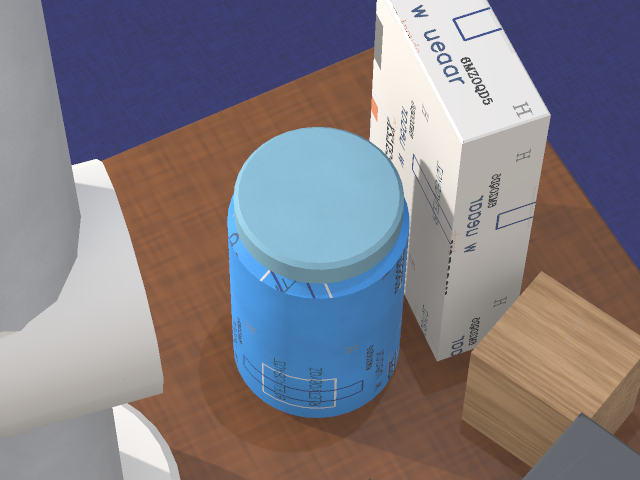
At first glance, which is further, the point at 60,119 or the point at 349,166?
the point at 349,166

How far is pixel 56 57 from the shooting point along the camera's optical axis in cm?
216.3

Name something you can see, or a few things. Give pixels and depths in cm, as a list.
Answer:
- jar (317, 271): 88.0 cm
- box (458, 160): 86.6 cm

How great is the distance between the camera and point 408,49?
2.902ft

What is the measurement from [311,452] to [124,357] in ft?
0.76

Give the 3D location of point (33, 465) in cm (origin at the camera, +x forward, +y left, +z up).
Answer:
(82.5, 10.9, -8.6)

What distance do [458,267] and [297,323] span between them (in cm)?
7.8

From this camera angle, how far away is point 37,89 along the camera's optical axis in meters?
0.69

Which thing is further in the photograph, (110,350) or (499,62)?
(499,62)

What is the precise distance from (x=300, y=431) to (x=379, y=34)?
0.19 metres

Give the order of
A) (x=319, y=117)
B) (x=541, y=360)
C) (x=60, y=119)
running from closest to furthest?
1. (x=60, y=119)
2. (x=541, y=360)
3. (x=319, y=117)

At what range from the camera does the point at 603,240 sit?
3.419 feet

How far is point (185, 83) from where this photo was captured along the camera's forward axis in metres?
2.15

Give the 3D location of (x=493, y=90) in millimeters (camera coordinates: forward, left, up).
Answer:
(867, -70, 60)

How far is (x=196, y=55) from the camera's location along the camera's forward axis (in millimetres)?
2166

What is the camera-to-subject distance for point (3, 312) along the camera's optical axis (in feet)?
2.43

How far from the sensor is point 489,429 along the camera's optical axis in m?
0.98

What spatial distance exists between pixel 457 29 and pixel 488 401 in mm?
176
